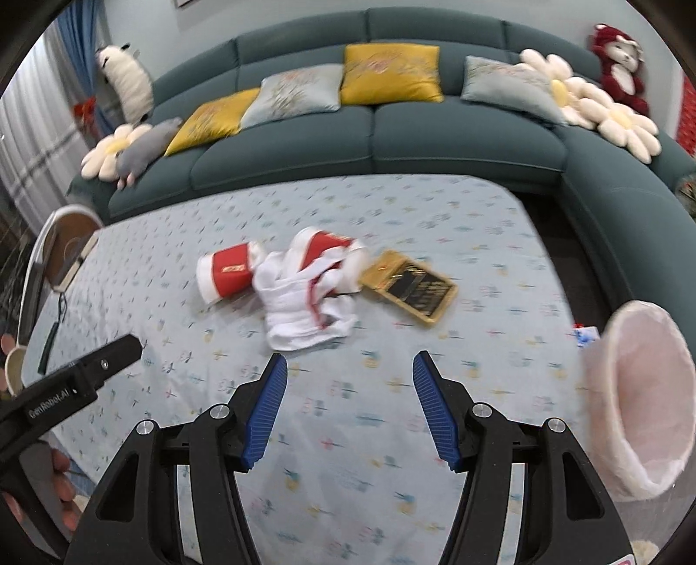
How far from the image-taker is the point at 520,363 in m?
0.215

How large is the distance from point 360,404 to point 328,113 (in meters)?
0.948

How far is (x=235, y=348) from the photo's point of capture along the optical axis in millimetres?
270

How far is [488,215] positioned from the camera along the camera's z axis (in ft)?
1.117

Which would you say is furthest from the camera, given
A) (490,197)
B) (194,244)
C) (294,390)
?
(194,244)

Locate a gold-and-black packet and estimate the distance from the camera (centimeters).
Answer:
(411, 287), 27.2 centimeters

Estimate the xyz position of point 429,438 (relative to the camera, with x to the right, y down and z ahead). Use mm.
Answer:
(66, 120, 192)

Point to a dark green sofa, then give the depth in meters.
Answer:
(435, 143), 0.693 meters

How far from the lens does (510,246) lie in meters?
0.301

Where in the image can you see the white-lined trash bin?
(640, 400)

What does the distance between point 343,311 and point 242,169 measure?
0.787 m

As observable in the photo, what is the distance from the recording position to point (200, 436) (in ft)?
0.210

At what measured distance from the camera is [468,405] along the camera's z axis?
81mm

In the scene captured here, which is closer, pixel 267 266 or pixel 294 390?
pixel 294 390

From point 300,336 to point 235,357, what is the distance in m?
0.079

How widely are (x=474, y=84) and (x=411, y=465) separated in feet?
3.786

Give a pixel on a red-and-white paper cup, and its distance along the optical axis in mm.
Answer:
(225, 270), 293 mm

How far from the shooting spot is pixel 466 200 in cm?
36.6

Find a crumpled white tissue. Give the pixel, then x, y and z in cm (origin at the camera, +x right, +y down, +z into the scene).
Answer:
(304, 300), at (-4.4, 0.8, 26.2)

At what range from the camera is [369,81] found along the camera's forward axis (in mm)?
801

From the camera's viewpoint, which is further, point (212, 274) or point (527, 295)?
point (212, 274)

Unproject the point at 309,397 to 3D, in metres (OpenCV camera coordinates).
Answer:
(-0.036, 0.095, 0.229)
